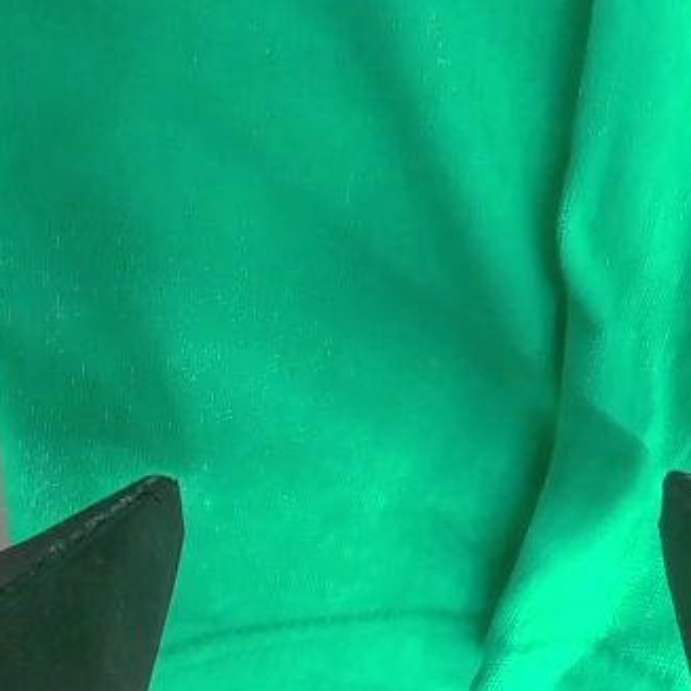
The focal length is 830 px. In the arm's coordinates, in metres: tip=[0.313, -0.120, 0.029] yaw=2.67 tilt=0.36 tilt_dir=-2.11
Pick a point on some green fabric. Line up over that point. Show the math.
Green fabric: at (413, 218)
Where the gripper would land: (417, 488)
Gap right in the image ≈ 0.000 m
Gap up in the image ≈ 0.051 m
Image right, in the arm's axes = (cos(yaw), sin(yaw)) = (cos(2.67), sin(2.67)) = (-0.891, 0.454)
Image up, in the arm's axes = (-sin(yaw), cos(yaw)) = (-0.454, -0.891)
Move = gap right * image right + gap up * image up = 0.000 * (-0.891, 0.454) + 0.051 * (-0.454, -0.891) = (-0.023, -0.045) m
Goal = tip + move = (0.313, -0.120) + (-0.023, -0.045) = (0.290, -0.165) m
Length of the move = sqrt((-0.023)^2 + (-0.045)^2) = 0.051 m
Lined up before the move (within 0.02 m)? 0.051 >= 0.02, so no
